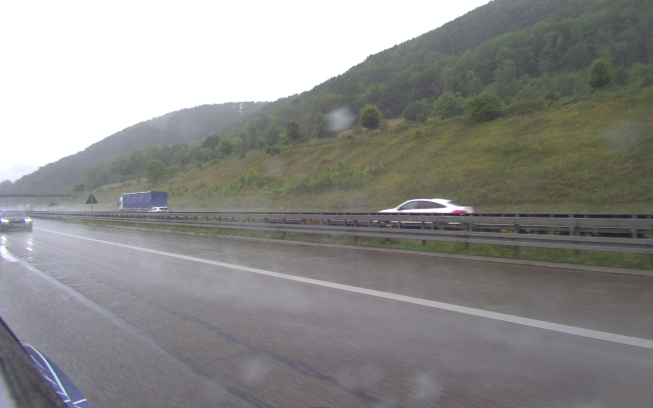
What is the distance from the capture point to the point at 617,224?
7.54 meters

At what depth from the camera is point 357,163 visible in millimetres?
57761

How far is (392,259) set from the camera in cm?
1112

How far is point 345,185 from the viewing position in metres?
46.1

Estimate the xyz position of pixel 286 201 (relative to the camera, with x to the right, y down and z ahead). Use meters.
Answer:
(-5.31, -0.23, 51.20)

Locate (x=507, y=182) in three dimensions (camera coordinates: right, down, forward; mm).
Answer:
(17684, -1861, 32189)

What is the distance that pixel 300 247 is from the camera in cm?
1395

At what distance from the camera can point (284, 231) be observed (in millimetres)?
14564

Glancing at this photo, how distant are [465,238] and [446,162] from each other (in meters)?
36.4

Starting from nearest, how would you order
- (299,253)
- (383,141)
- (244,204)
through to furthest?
(299,253), (244,204), (383,141)

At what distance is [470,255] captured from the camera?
9550 mm

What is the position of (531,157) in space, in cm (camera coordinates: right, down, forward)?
(2207, -465, 3563)

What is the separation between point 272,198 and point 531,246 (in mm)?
47291

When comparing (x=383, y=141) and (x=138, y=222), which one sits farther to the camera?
(x=383, y=141)

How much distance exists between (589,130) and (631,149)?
7.83 metres

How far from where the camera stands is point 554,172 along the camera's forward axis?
3060cm

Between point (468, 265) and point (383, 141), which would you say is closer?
point (468, 265)

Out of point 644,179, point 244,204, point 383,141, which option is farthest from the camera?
point 383,141

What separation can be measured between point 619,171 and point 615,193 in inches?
156

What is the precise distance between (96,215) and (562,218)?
125 ft

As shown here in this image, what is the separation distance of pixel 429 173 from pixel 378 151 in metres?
17.2

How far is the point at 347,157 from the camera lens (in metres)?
62.9
